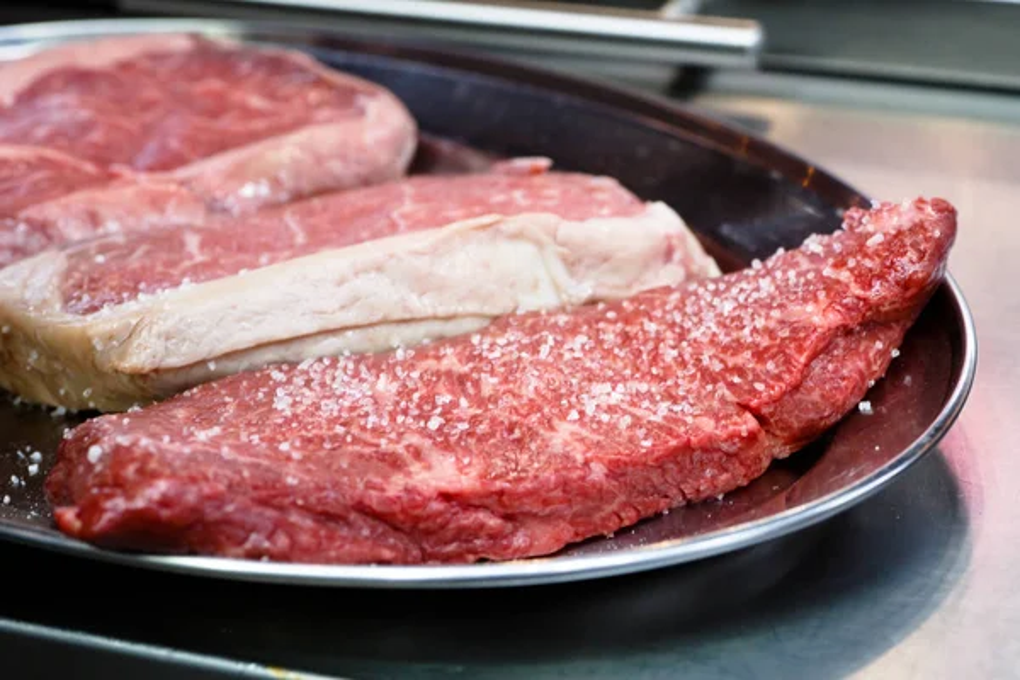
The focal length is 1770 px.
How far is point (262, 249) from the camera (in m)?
0.472
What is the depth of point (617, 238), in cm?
47.9
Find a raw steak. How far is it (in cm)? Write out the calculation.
Position in the image: (517, 417)
Opposite edges: (62, 526), (925, 301)
Size in pixels = √((925 − 62)² + (526 − 301)²) = 892 px
True size ≈ 20.5 cm
Distance = focal length × true size ÷ size in pixels = 1770 × 20.5 ÷ 892 = 40.7 cm
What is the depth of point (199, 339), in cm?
43.7
